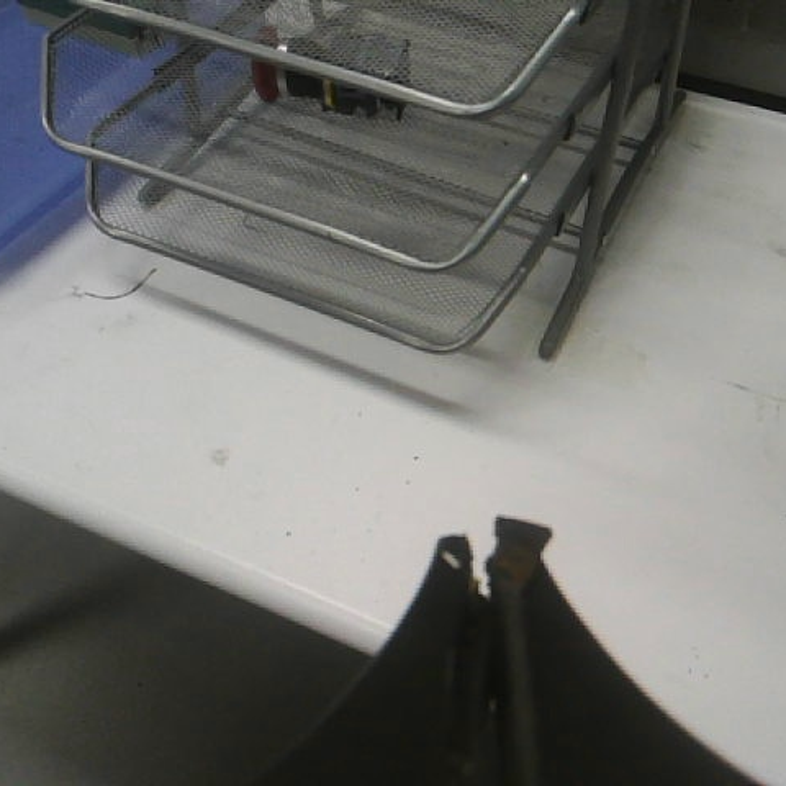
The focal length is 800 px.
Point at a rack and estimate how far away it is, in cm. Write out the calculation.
Location: (403, 220)
Opposite edges: (89, 178), (636, 178)
Size in the image = 636 - 89 = 547 px
Real size ≈ 32.8 cm
Depth = focal length × real size / size in the image = 800 × 32.8 / 547 = 48.0 cm
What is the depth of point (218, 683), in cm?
104.5
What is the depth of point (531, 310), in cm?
47.5
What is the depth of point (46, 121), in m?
0.403
